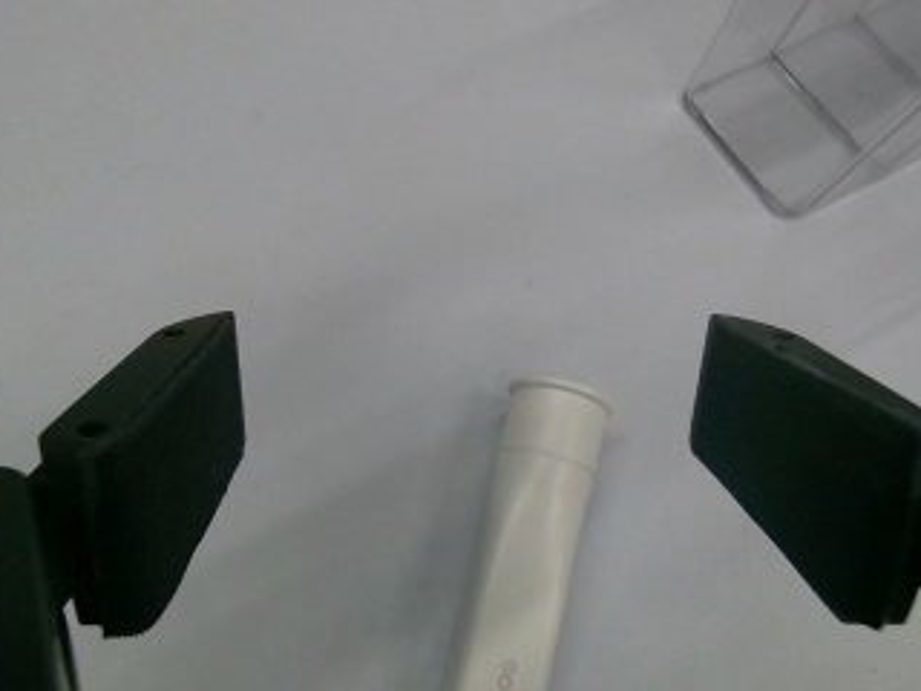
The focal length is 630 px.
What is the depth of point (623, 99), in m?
0.21
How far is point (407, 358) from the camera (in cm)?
17.5
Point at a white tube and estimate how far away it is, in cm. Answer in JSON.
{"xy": [536, 531], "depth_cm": 14.0}
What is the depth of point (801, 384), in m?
0.08
